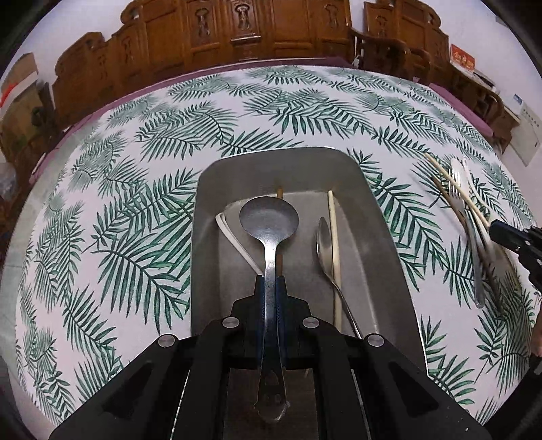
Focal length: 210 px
**Question:** Does this frame include the white utensil? Reply YES or NO.
**Answer:** YES

**Question:** What's the front-to-back distance from the grey metal tray near (373, 217) to the surface at (331, 202), relative to the camera (centimeters)? Answer "missing" if you can't see it.
**Answer:** It's 5.2 centimeters deeper.

**Question:** How far from the camera would you say the leaf-patterned cloth near (136, 203) is (centimeters)? Answer "missing" if you can't see it.
**Answer:** It's roughly 21.3 centimeters from the lens.

**Question:** Find a pale chopstick and give the pixel. Answer "missing" if you can't see it.
**Answer:** (334, 237)

**Question:** I want to know how far the surface at (436, 313) is from the camera. Use centimeters.
**Answer:** It's 13.1 centimeters away.

